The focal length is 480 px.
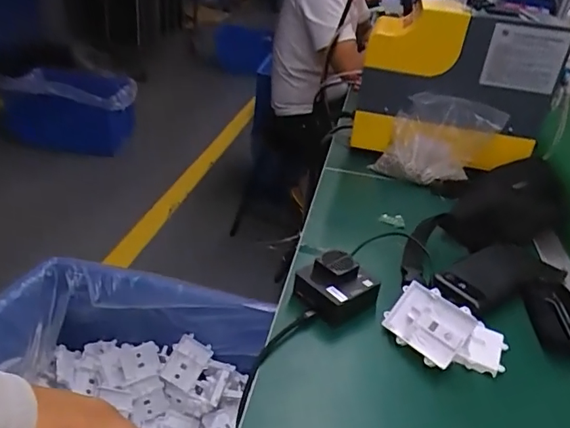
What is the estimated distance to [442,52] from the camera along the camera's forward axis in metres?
0.91

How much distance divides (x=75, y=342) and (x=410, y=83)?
736 millimetres

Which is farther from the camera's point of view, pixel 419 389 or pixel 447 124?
pixel 447 124

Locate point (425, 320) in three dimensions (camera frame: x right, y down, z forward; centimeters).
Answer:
(14.8, 11.3, 51.2)

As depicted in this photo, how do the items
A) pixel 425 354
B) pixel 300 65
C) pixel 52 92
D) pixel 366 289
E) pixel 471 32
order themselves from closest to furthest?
pixel 425 354 < pixel 366 289 < pixel 471 32 < pixel 300 65 < pixel 52 92

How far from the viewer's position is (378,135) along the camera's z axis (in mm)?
879

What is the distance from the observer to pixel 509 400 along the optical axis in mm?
553

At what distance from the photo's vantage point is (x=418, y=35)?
2.751 ft

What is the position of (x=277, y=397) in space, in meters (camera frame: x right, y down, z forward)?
(-0.009, 0.215, 0.567)

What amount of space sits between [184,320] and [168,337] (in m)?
0.06

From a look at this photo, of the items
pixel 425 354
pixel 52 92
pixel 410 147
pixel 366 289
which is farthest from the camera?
pixel 52 92

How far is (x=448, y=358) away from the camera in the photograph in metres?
0.49

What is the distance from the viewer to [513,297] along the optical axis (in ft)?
1.95

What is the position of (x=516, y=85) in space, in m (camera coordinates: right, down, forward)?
(0.374, -0.208, 0.784)

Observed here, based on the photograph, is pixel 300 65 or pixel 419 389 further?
pixel 300 65

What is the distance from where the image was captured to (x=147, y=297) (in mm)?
796

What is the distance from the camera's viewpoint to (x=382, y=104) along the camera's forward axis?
85.5 centimetres

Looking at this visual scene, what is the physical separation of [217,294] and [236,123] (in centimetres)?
150.7

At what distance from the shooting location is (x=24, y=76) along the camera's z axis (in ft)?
6.73

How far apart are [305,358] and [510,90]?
1.823ft

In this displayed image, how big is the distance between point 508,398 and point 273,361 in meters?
0.27

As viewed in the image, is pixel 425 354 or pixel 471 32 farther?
pixel 471 32

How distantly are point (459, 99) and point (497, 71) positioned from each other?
75 mm
